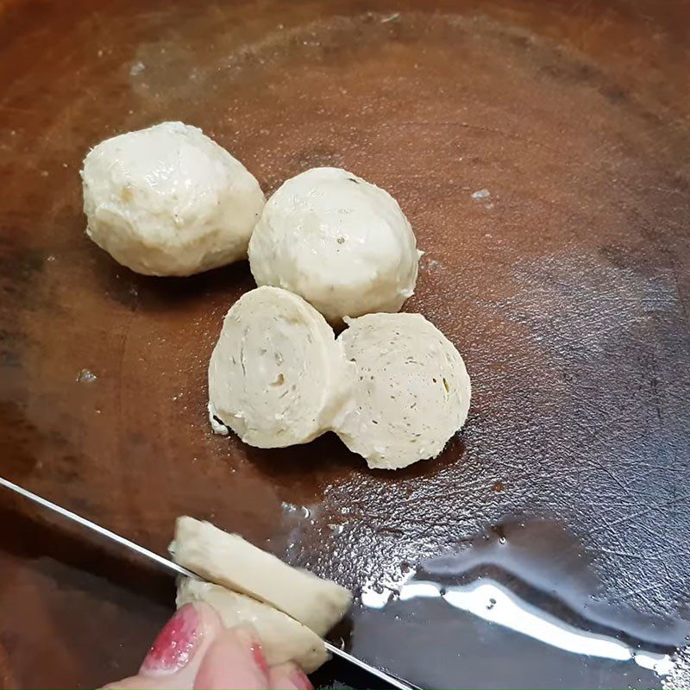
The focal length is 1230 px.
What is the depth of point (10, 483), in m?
0.229
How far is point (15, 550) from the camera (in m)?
0.225
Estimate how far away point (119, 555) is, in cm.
22.6
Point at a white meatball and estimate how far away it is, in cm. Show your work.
Position in the image: (169, 200)
Opposite edges: (83, 179), (255, 222)
Size in pixels = √((255 - 83)² + (222 - 179)²) = 177 px
Actual size ≈ 3.6 cm
Distance from the camera = focal length × actual size / size in pixels = 1230 × 3.6 / 177 = 25.0 cm
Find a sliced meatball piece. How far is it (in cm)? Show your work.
Position in the image: (259, 574)
Opposite edges: (176, 535), (343, 614)
Size in pixels = √((343 - 176)² + (614 - 535)²) = 185 px
Actual size ≈ 3.2 cm
Distance from the camera = focal length × actual size / size in pixels = 1230 × 3.2 / 185 = 21.3 cm
